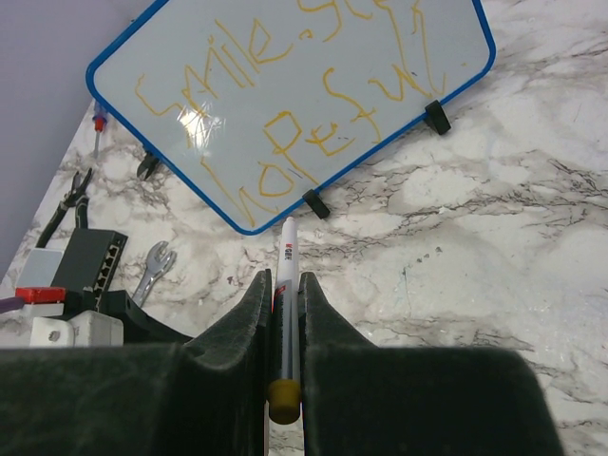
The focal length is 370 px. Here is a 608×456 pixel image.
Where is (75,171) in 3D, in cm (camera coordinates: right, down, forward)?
(-42.5, -10.9, 67.7)

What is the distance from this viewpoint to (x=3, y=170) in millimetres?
677

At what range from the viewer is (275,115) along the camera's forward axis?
331 mm

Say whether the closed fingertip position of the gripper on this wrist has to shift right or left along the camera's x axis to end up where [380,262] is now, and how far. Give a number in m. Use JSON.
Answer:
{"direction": "right", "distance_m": 0.073}

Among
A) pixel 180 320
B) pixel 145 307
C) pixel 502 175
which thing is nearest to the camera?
pixel 502 175

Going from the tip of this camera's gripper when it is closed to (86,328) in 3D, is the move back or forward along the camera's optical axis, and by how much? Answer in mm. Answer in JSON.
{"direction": "forward", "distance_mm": 52}

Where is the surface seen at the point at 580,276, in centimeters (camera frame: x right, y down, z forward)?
(19.9, 3.3, 26.7)

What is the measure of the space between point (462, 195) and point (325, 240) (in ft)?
0.443

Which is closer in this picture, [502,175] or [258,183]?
[502,175]

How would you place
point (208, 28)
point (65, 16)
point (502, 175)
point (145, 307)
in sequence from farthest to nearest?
point (65, 16) > point (145, 307) > point (502, 175) > point (208, 28)

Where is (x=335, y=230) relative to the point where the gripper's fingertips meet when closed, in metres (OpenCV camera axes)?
(0.035, -0.020, 0.228)

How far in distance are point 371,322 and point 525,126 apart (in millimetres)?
219

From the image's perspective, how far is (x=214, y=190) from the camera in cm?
36.2

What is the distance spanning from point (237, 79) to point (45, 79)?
64.0 centimetres

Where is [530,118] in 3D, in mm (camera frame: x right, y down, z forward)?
(198, -100, 326)

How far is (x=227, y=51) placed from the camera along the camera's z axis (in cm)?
29.5

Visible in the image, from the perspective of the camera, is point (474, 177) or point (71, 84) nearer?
point (474, 177)

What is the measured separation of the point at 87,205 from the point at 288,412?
2.115ft

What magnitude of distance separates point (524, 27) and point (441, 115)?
132mm

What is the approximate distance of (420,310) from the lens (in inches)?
12.20

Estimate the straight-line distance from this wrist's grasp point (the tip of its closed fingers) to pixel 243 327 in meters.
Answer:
0.059

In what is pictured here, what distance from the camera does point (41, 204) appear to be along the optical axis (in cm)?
69.4

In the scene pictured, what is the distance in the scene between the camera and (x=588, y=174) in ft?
0.947

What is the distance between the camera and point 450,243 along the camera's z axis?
12.55 inches

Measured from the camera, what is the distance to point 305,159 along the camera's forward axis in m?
0.359

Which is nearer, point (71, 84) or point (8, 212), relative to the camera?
point (8, 212)
